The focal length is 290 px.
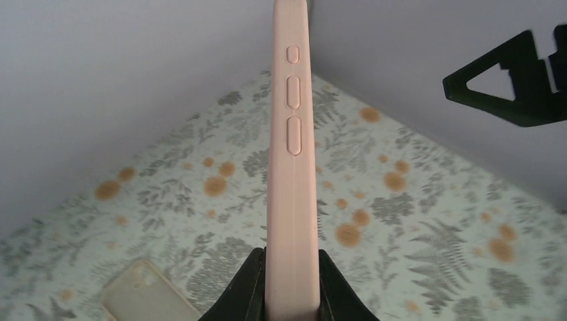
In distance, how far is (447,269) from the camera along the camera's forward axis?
17.52 inches

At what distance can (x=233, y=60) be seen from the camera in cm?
60.3

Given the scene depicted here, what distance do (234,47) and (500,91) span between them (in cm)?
49.9

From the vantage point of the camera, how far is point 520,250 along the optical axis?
471 mm

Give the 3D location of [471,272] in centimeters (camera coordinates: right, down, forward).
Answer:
(28.9, 17.5, 44.4)

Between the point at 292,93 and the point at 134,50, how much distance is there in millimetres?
427

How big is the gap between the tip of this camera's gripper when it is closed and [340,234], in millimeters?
393

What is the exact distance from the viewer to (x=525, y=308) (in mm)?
418

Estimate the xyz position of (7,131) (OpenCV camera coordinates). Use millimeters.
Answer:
(-342, -35, 354)

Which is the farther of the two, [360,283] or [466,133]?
[466,133]

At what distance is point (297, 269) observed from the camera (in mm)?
64

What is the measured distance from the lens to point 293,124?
3.15 inches

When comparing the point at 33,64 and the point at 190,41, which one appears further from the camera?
the point at 190,41

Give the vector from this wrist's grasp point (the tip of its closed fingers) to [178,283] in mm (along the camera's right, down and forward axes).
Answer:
(-153, 142, 313)

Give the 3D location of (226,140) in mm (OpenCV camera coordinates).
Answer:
(-115, -37, 569)

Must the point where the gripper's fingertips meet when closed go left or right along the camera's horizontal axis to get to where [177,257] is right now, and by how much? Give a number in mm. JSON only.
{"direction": "left", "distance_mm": 161}

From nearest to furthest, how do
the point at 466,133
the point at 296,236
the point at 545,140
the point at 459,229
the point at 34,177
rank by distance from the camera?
the point at 296,236 < the point at 34,177 < the point at 459,229 < the point at 545,140 < the point at 466,133

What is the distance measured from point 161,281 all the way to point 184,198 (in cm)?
13.4

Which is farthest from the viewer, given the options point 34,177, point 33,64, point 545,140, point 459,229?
point 545,140

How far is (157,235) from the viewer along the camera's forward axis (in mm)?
448

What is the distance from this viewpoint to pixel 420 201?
0.514 m

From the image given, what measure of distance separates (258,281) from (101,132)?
485 mm

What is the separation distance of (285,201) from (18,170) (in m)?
0.481

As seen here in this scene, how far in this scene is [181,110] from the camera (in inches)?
22.34

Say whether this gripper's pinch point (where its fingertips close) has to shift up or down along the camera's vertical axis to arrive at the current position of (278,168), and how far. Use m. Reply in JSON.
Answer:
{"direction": "up", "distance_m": 0.032}

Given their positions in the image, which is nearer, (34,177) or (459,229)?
(34,177)

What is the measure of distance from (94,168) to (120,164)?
4.3 centimetres
